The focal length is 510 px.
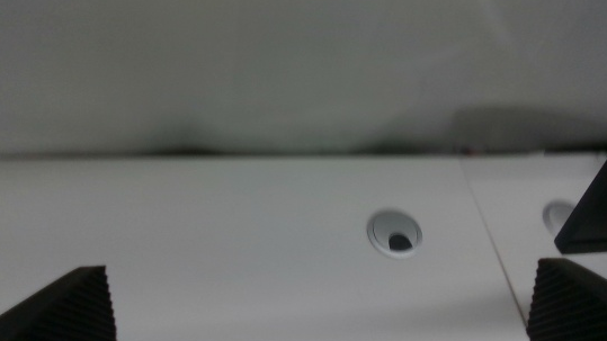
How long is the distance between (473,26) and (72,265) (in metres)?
0.449

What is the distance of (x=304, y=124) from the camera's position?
583mm

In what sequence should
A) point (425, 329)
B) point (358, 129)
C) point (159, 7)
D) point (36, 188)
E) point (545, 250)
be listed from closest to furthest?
1. point (159, 7)
2. point (425, 329)
3. point (36, 188)
4. point (545, 250)
5. point (358, 129)

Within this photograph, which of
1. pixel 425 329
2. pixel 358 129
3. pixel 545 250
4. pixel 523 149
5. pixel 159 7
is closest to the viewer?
pixel 159 7

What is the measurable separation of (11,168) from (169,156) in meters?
0.153

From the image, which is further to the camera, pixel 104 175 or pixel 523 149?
pixel 523 149

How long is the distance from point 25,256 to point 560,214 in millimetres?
545

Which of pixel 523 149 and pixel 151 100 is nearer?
pixel 151 100

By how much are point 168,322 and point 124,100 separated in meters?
0.219

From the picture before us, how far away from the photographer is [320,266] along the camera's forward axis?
481 millimetres

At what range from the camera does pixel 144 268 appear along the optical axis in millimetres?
454

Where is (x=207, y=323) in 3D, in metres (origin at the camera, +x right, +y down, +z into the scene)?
(-0.080, 0.128, 0.426)

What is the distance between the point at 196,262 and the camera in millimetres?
465

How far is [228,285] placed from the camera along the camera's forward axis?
1.487 ft

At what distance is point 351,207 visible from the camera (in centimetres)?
53.3

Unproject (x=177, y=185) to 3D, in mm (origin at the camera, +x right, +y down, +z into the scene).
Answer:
(-130, 15, 521)

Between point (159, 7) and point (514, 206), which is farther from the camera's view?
point (514, 206)

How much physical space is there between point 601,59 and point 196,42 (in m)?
0.466

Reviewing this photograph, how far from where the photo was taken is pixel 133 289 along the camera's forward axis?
43.9 cm

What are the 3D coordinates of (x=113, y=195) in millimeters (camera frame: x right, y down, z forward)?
(-188, 25, 503)

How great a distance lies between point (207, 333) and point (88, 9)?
283mm

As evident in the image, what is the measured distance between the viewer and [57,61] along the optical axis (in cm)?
44.8

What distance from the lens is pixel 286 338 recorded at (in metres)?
0.429
